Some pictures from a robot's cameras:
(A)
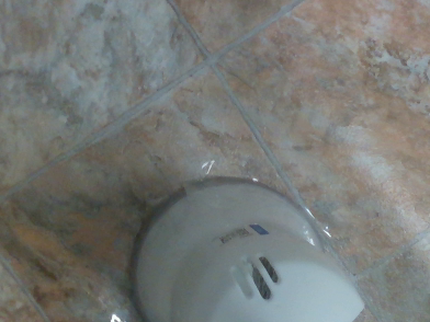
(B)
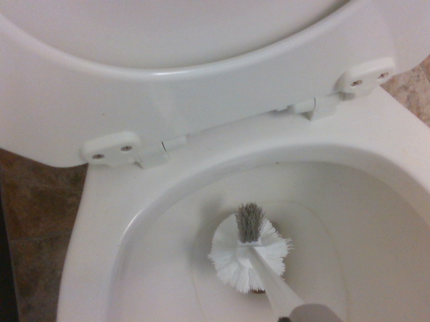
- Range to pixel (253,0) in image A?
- The camera is 47.4 centimetres from pixel (253,0) in image A.
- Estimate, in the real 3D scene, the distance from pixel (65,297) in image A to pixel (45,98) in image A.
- Best guess: 13.9 centimetres.
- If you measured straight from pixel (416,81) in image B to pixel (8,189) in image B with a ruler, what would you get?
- My estimate is 72.3 centimetres.
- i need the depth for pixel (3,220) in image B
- About 63.6 centimetres from the camera.
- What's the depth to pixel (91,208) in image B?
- About 29.5 centimetres.
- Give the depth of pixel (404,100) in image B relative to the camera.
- Approximately 73.2 centimetres.
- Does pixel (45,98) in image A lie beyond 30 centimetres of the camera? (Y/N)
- Y
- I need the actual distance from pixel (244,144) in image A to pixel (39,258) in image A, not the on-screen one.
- Approximately 16.5 centimetres.
